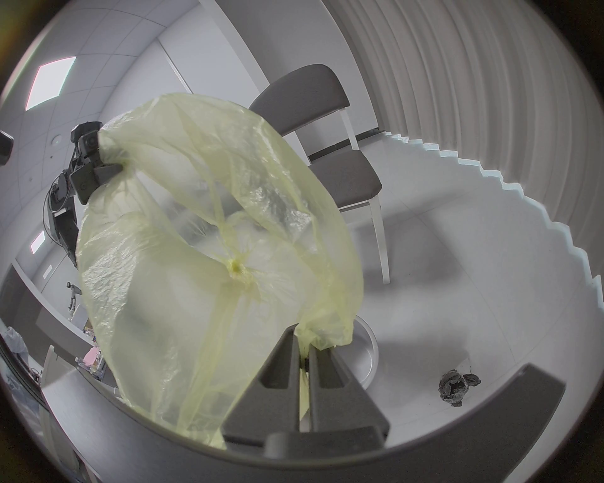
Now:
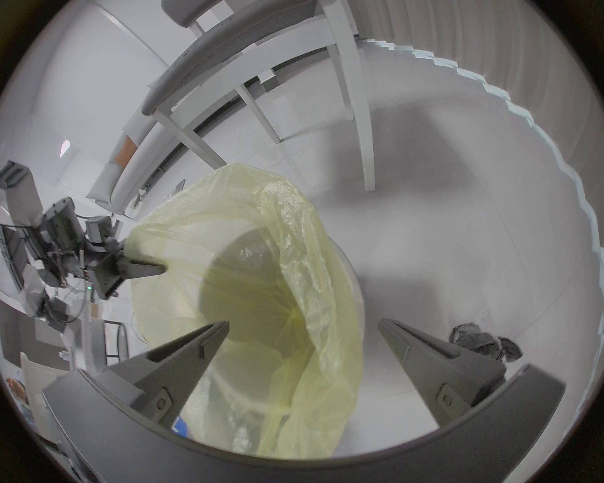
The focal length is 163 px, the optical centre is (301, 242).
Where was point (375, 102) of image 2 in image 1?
[391, 208]
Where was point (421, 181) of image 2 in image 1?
[421, 276]
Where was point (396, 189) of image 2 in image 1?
[404, 282]
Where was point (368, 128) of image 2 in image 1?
[385, 253]
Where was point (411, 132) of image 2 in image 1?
[417, 235]
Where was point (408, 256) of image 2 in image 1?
[410, 328]
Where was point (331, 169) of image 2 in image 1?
[360, 265]
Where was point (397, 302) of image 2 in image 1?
[402, 359]
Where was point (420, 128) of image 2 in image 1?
[423, 231]
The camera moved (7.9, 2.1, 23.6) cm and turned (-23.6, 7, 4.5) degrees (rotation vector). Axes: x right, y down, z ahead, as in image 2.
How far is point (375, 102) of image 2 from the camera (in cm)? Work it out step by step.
Match in image 1: (391, 208)
Lens distortion: too large to triangulate
Depth ≈ 52.9 cm
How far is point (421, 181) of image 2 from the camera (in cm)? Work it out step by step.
Match in image 1: (421, 276)
Lens distortion: too large to triangulate
Depth ≈ 36.2 cm
